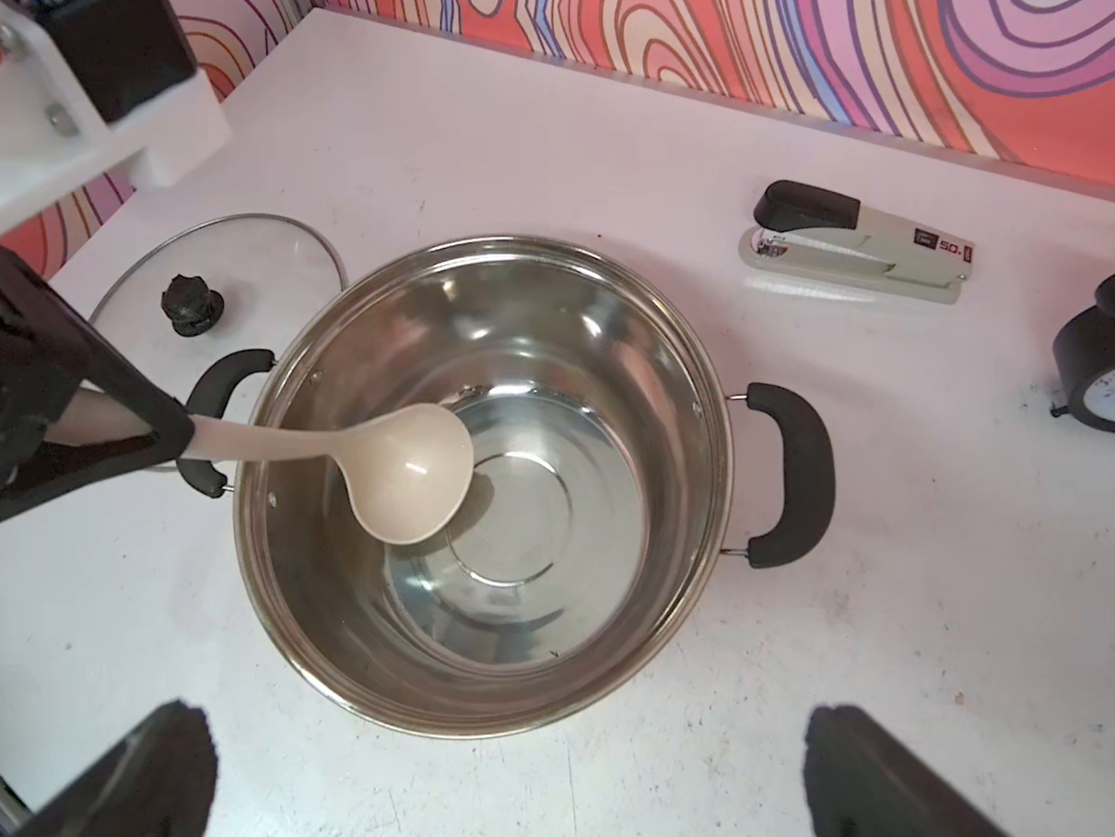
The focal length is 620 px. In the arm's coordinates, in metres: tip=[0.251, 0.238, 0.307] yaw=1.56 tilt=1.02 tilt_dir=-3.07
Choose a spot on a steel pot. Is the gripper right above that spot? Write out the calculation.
Steel pot: at (466, 634)
Where the gripper would land: (590, 783)
Offset right in the image ≈ -0.074 m
Offset up in the image ≈ 0.075 m
Image right, in the arm's axes = (cos(yaw), sin(yaw)) = (cos(1.56), sin(1.56)) = (0.011, 1.000)
Image up, in the arm's axes = (-sin(yaw), cos(yaw)) = (-1.000, 0.011)
Move = offset right * image right + offset up * image up = -0.074 * (0.011, 1.000) + 0.075 * (-1.000, 0.011) = (-0.076, -0.073) m
Goal = tip + move = (0.251, 0.238) + (-0.076, -0.073) = (0.175, 0.165) m
Distance to move = sqrt((-0.076)^2 + (-0.073)^2) = 0.105 m
Lined up (within 0.02 m)? 0.105 >= 0.02, so no
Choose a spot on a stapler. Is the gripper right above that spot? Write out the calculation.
Stapler: at (822, 239)
Where the gripper would land: (590, 783)
Offset right in the image ≈ 0.187 m
Offset up in the image ≈ 0.316 m
Image right, in the arm's axes = (cos(yaw), sin(yaw)) = (cos(1.56), sin(1.56)) = (0.011, 1.000)
Image up, in the arm's axes = (-sin(yaw), cos(yaw)) = (-1.000, 0.011)
Move = offset right * image right + offset up * image up = 0.187 * (0.011, 1.000) + 0.316 * (-1.000, 0.011) = (-0.314, 0.190) m
Goal = tip + move = (0.251, 0.238) + (-0.314, 0.190) = (-0.063, 0.428) m
Distance to move = sqrt((-0.314)^2 + 0.190^2) = 0.367 m
Lined up (within 0.02 m)? 0.367 >= 0.02, so no
